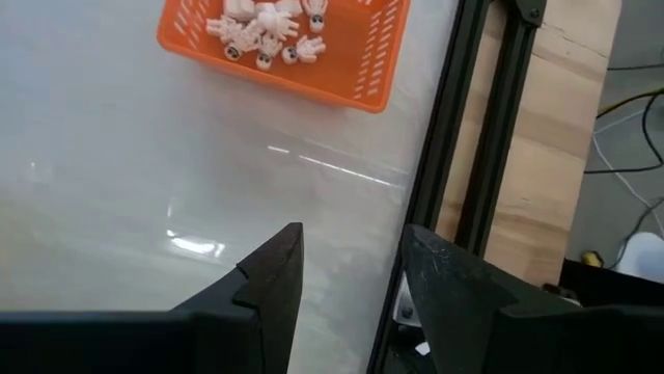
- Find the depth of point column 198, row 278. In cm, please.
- about 26.4 centimetres
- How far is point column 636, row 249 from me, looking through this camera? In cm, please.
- about 153.7 centimetres
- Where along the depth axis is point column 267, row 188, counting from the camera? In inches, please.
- about 10.9 inches
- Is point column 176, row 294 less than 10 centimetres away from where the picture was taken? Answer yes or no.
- no
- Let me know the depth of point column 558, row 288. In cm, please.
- about 33.5 centimetres
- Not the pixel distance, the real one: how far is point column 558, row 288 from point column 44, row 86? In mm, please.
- about 475 millimetres
